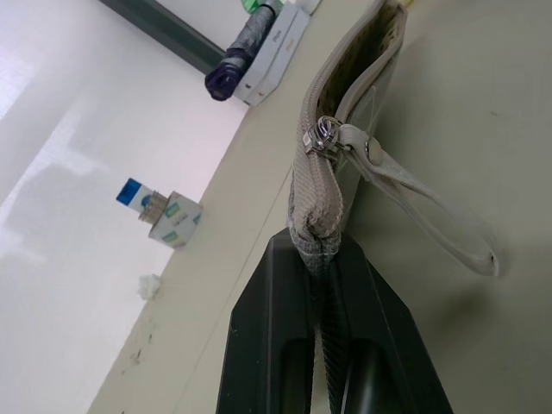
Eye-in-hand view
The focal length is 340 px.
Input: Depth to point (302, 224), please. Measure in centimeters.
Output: ~7.2 centimeters
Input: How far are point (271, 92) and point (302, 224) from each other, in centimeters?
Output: ~54.7 centimeters
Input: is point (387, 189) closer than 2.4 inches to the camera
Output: no
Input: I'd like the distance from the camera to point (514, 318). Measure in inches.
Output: ~3.5 inches
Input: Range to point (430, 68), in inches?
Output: ~7.4 inches
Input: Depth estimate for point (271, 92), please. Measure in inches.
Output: ~22.8 inches
